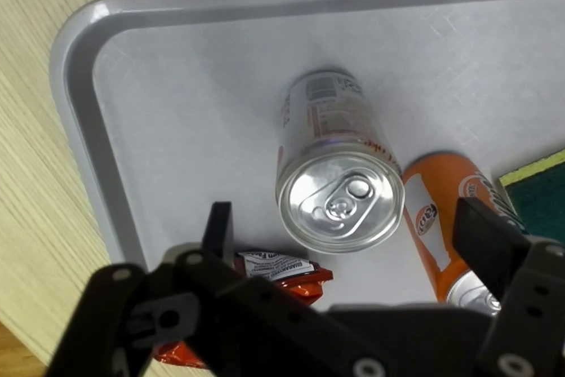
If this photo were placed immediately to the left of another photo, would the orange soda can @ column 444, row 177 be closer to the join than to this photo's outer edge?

yes

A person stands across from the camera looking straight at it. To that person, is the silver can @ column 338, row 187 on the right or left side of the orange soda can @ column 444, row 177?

right

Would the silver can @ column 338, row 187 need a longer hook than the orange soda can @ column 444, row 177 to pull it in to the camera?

no

